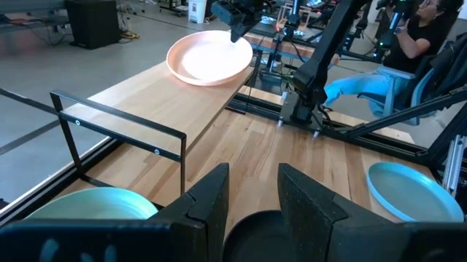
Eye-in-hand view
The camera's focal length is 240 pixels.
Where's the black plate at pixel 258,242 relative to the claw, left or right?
right
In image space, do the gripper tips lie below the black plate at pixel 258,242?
no
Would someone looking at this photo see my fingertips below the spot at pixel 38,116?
yes
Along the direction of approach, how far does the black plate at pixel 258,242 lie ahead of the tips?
7.7 inches
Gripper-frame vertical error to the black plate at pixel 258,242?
9.3 inches down
